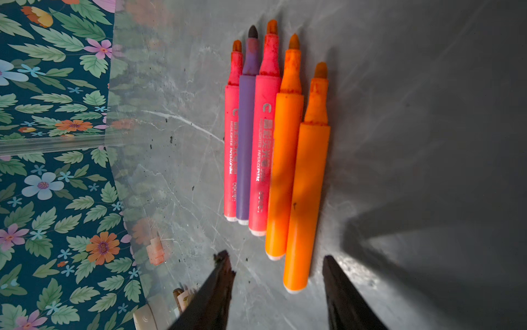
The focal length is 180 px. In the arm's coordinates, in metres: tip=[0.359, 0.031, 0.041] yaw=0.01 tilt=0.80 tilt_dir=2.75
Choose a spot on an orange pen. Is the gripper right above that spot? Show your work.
Orange pen: pixel (313, 133)
Where the gripper would land: (292, 251)
Error right in the picture: about 0.011 m
Error up in the picture: about 0.064 m
Picture right, in the arm's axes = (cos(yaw), sin(yaw)) = (cos(0.01), sin(0.01)) = (1.000, 0.010)
Picture up, in the arm's axes = (-sin(yaw), cos(yaw)) = (-0.010, 1.000)
Move = error right * picture right + error up * picture up = 0.011 * (1.000, 0.010) + 0.064 * (-0.010, 1.000) = (0.010, 0.064) m
Target = tip + move = (0.359, 0.031) + (0.010, 0.064) = (0.369, 0.095) m
Length of the move = sqrt(0.010^2 + 0.064^2) = 0.065 m
Lined up (within 0.02 m)? 0.065 >= 0.02, so no
